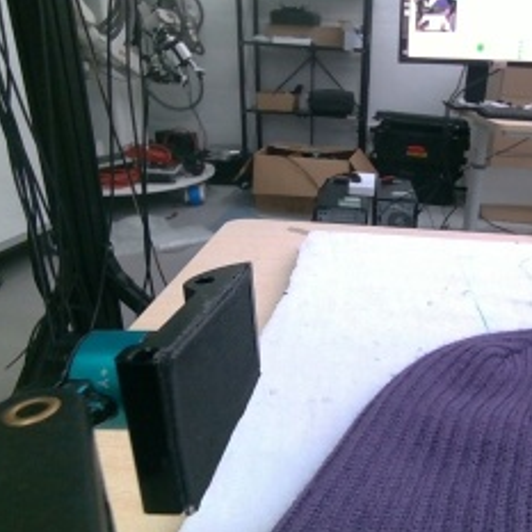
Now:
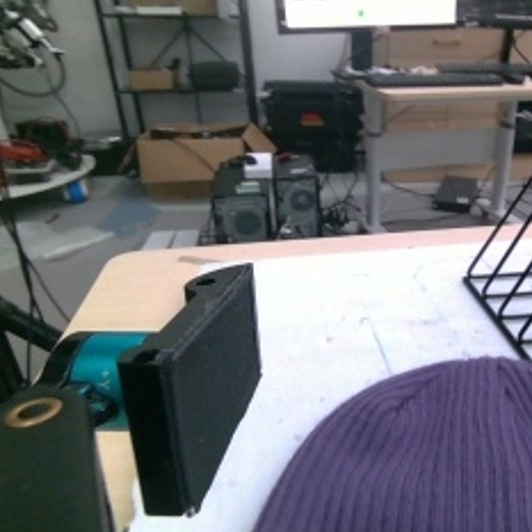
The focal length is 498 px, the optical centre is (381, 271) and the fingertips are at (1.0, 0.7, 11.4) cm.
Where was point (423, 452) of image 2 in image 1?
[529, 396]
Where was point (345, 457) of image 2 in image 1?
[444, 389]
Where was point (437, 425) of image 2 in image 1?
out of view
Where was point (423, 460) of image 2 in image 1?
[529, 401]
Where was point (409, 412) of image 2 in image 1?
[515, 362]
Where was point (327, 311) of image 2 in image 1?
[429, 281]
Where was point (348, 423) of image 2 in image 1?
[449, 361]
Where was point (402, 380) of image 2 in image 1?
[507, 335]
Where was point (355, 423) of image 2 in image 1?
[456, 361]
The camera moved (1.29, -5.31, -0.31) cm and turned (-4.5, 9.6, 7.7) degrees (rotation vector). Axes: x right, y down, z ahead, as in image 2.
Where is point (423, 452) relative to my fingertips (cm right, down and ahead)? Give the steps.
Match in image 1: (529, 396)
Lens distortion: small
Corrected for the turn = (529, 396) rotated by (4.5, -9.6, -7.7) degrees = (452, 337)
Disparity in y = 337 - 452 = -115 px
Pixels from centre = 337 - 271 = 66 px
Depth = (focal length * move down - pixels from centre * move ahead) / disparity = (498 * (-5.31) - 66 * (-0.31)) / (-115) = (-2644.38 - (-20.46)) / (-115) = -2623.92 / (-115) = 22.8 cm
Right of the camera = (x - centre x) * depth / focal length = (423 - 381) * 22.8 / 498 = 1.9 cm
Down from the camera = (y - centre y) * depth / focal length = (452 - 271) * 22.8 / 498 = 8.3 cm
Offset = (right, down, depth) - fingertips = (1.9, 8.3, 22.8) - (1.0, 0.7, 11.4) = (0.9, 7.6, 11.4) cm
Between the fingers? no
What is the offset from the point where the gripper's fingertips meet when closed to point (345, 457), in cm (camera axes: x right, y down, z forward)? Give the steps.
Match in image 1: (444, 389)
Lens distortion: small
Corrected for the turn = (444, 389) rotated by (4.5, -9.6, -7.7) degrees = (372, 344)
Disparity in y = 344 - 457 = -113 px
Pixels from centre = 344 - 271 = 73 px
Depth = (focal length * move down - pixels from centre * move ahead) / disparity = (498 * (-5.31) - 73 * (-0.31)) / (-113) = (-2644.38 - (-22.63)) / (-113) = -2621.75 / (-113) = 23.2 cm
Right of the camera = (x - centre x) * depth / focal length = (345 - 381) * 23.2 / 498 = -1.7 cm
Down from the camera = (y - centre y) * depth / focal length = (457 - 271) * 23.2 / 498 = 8.7 cm
Offset = (right, down, depth) - fingertips = (-1.7, 8.7, 23.2) - (1.0, 0.7, 11.4) = (-2.7, 8.0, 11.8) cm
Between the fingers? no
